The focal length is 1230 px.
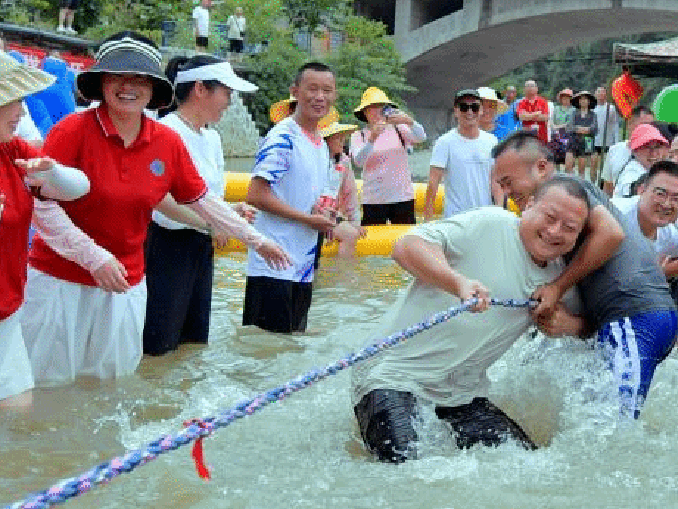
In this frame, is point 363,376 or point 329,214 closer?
point 363,376

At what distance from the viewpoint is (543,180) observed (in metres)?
5.84

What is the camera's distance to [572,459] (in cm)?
521

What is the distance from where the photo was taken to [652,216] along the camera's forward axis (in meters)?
6.55

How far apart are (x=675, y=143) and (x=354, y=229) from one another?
1949 millimetres

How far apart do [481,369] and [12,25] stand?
674 inches

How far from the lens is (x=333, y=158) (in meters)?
10.4

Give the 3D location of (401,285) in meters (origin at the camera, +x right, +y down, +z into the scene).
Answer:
(0.55, 0.27, 10.82)

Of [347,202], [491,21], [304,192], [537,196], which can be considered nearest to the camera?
[537,196]

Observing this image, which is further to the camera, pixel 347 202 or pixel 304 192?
pixel 347 202

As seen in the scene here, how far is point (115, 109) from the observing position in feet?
18.1

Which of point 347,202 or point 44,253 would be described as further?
point 347,202

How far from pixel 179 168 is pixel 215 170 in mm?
1391

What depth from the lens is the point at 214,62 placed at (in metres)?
6.91

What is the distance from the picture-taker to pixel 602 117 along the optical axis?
19670mm

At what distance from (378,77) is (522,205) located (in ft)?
89.3

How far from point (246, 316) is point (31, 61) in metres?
11.1

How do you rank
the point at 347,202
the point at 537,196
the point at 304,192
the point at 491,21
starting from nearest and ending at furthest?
the point at 537,196, the point at 304,192, the point at 347,202, the point at 491,21

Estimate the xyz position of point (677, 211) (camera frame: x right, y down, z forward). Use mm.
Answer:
(1817, -230, 6602)

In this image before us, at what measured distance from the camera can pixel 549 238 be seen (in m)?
5.05

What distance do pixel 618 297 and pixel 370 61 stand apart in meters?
28.0

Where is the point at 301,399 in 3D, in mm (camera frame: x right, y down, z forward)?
(-183, 702, 6059)

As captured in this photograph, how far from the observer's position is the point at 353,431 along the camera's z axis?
218 inches
